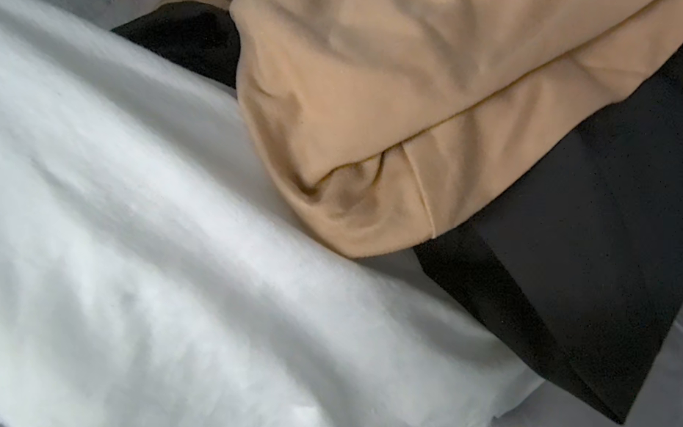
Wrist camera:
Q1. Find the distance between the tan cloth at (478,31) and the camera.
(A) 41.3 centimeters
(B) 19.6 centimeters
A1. (B) 19.6 centimeters

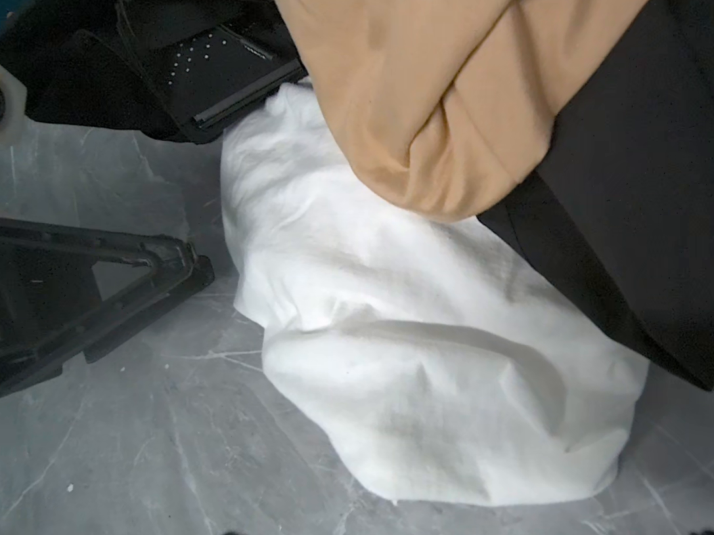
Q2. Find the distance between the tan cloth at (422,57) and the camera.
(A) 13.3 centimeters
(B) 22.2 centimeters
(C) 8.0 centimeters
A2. (A) 13.3 centimeters

